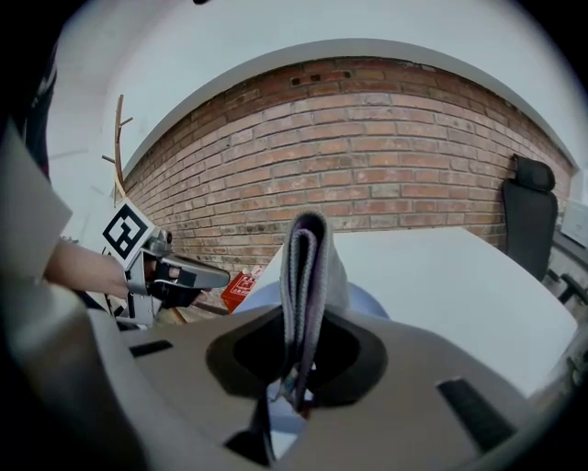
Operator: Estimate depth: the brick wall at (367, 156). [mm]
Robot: 438
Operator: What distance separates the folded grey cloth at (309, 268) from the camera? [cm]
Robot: 9.1
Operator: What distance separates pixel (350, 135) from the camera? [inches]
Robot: 16.7
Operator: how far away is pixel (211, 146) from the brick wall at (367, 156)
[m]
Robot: 0.692
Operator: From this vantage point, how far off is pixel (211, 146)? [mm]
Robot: 549
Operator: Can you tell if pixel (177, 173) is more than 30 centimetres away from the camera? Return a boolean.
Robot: True
